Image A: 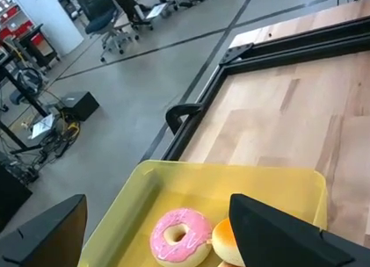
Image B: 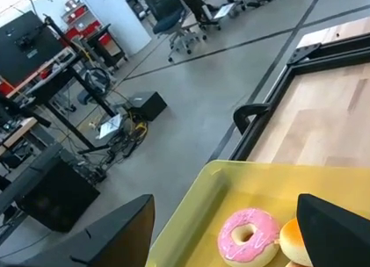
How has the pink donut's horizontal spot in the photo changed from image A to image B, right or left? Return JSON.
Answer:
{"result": "right"}
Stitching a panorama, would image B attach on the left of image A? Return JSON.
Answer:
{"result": "yes"}
